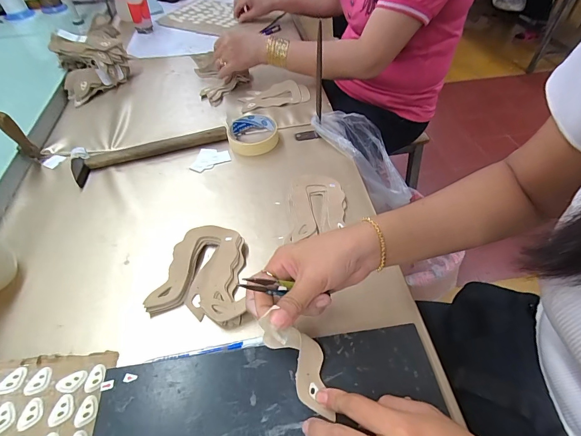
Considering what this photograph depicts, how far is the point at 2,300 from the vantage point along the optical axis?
395 millimetres

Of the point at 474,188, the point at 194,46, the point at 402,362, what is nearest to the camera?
the point at 402,362

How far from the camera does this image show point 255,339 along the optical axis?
13.64 inches

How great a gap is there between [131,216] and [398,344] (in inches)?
15.22

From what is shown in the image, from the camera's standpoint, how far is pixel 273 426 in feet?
0.932

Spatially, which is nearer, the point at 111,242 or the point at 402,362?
the point at 402,362

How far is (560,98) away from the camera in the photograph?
0.849ft

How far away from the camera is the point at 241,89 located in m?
0.689

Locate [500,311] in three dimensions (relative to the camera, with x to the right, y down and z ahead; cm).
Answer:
(25.4, 11.3, 40.5)

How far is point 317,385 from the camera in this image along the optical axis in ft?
0.988

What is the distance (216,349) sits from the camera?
13.42 inches

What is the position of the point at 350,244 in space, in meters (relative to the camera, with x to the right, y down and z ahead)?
(0.053, 0.023, 0.296)

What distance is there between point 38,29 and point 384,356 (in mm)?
1210

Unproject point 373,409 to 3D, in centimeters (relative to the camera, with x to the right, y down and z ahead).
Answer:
(6.3, 14.5, 25.3)

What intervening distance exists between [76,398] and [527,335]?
446 millimetres

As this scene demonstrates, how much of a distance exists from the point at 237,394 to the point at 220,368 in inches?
1.14

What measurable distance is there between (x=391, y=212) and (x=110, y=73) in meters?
0.673

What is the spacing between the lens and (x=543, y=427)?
0.950ft

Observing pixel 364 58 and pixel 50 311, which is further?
pixel 364 58

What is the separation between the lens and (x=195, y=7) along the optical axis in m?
1.014

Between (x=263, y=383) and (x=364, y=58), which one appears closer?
(x=263, y=383)

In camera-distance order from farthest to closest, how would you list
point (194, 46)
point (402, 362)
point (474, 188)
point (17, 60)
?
point (17, 60) > point (194, 46) > point (474, 188) > point (402, 362)

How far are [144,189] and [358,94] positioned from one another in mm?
539
